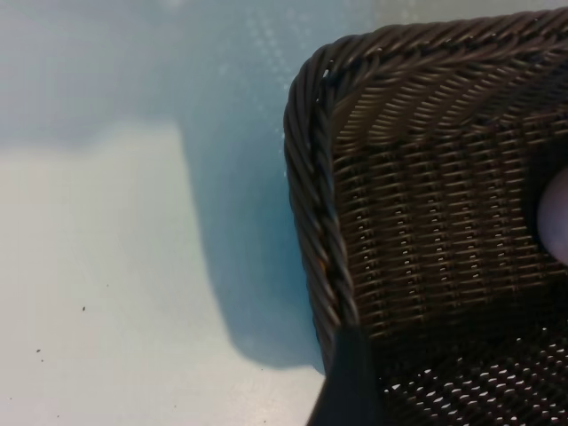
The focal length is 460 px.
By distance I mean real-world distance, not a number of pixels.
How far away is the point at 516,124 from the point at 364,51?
0.146 meters

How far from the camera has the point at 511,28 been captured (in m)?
0.193

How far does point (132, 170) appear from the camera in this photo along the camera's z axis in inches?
9.32

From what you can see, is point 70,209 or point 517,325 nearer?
point 70,209

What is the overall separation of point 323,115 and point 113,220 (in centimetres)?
12.6

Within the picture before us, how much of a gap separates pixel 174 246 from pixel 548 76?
0.210 meters

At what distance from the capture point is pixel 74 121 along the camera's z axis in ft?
0.747

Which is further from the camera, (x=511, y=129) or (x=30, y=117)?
(x=511, y=129)

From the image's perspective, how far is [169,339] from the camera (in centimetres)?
24.2

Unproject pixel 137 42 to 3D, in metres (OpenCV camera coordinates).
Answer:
(-0.079, -0.082, 0.238)

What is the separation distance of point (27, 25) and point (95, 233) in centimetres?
10.5

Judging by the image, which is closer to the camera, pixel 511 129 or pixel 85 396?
pixel 85 396

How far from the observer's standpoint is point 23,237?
22.0 cm

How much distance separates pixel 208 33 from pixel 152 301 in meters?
0.146

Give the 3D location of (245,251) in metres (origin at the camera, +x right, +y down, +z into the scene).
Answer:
(-0.025, 0.028, 0.256)

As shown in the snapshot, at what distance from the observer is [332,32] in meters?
0.276

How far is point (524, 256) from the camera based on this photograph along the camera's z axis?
289 millimetres

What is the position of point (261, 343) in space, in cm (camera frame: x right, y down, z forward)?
(-1.6, 8.0, 25.9)

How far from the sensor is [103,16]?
23.3cm

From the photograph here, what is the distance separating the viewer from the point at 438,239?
0.900 feet

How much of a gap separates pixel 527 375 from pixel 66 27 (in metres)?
0.315
